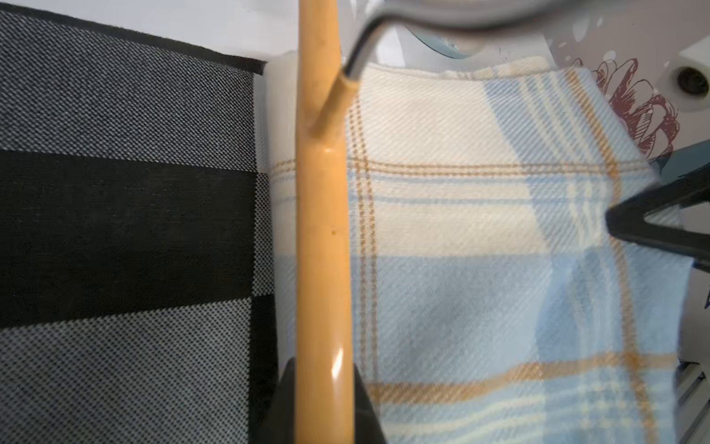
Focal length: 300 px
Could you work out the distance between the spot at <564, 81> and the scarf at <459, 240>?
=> 14.0 centimetres.
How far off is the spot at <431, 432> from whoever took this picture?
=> 14.7 centimetres.
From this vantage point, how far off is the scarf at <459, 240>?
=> 16.9 centimetres.
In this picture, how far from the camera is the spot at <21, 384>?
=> 11.2 centimetres.
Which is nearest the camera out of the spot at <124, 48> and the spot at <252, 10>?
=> The spot at <124, 48>.
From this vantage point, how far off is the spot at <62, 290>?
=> 12.5 centimetres.
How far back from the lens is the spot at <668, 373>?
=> 18.3 centimetres.
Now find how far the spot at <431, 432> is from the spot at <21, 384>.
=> 17.3 centimetres.
